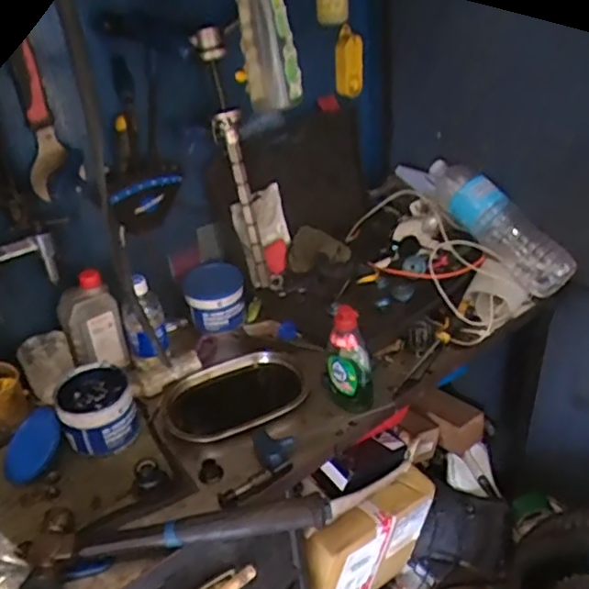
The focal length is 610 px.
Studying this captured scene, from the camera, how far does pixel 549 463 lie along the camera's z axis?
1350 mm

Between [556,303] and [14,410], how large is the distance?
3.025ft

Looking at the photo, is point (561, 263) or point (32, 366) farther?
point (561, 263)

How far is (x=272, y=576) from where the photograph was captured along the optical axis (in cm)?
91.5

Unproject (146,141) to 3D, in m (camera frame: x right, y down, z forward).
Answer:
(-0.212, -0.219, 0.878)

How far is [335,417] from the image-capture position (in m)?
0.895

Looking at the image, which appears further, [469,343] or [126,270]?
[469,343]

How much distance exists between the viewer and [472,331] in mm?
1025

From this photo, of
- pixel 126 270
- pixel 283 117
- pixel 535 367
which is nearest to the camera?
pixel 126 270

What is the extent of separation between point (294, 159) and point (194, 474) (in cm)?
61.4

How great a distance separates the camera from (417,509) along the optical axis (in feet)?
3.930

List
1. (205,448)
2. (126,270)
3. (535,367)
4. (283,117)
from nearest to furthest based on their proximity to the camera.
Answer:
(126,270) < (205,448) < (283,117) < (535,367)

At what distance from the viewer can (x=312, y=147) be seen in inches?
45.46

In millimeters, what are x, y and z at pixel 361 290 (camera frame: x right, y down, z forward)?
(114, -7, 1056)

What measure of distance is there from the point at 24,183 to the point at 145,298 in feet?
0.790

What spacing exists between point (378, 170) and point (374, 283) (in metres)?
0.340

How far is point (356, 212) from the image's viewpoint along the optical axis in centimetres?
130.6

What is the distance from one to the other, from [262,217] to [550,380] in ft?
2.254

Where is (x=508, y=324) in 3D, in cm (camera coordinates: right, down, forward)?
(36.3, 5.1, 104.0)

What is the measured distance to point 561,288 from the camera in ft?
3.516

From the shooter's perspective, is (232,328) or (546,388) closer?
(232,328)

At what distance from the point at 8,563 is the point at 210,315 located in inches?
18.71

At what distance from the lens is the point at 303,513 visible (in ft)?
2.292
